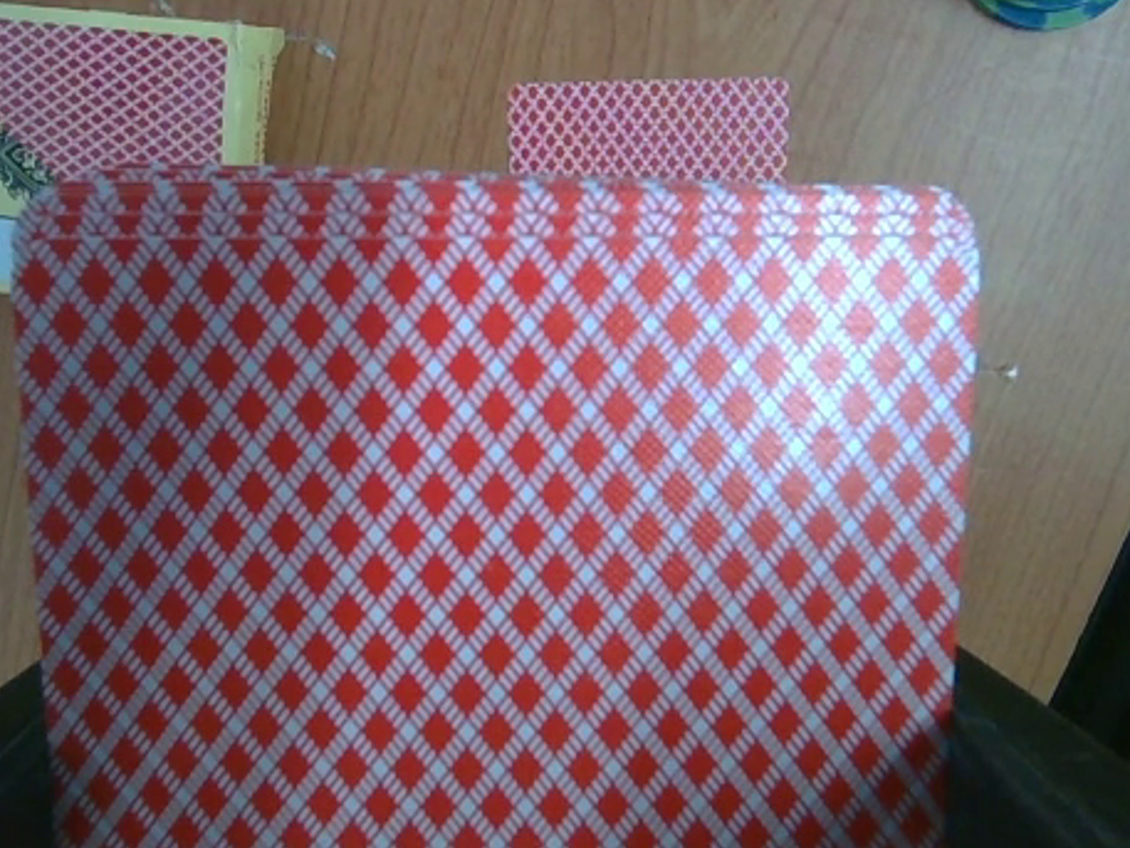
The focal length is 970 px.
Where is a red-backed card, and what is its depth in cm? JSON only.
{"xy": [495, 527], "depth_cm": 6.2}
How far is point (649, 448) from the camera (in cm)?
6.2
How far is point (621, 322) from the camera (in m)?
0.061
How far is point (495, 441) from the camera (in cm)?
6.2
